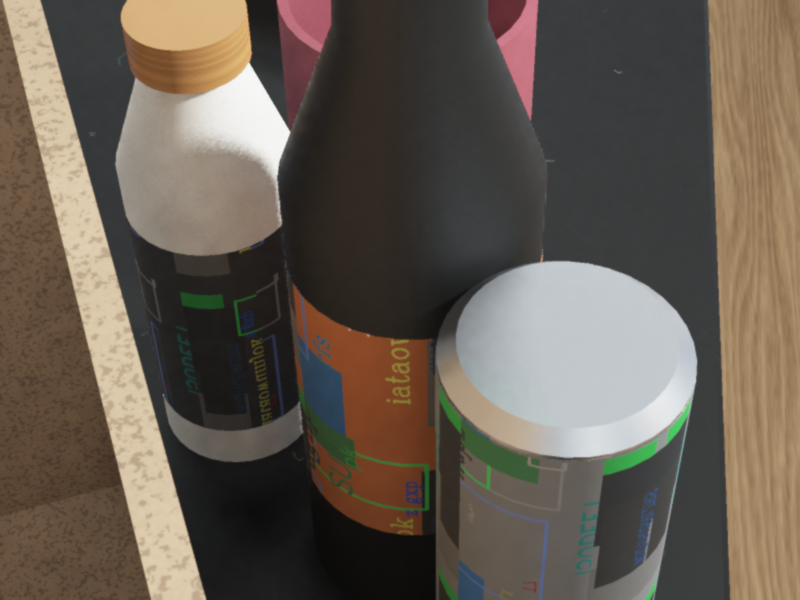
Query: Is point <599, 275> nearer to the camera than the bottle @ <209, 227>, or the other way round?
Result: point <599, 275>
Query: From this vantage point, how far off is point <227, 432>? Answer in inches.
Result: 17.5 inches
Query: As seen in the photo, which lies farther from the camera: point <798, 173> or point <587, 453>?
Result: point <798, 173>
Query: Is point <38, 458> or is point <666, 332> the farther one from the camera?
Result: point <38, 458>
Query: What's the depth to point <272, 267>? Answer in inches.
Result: 15.9 inches
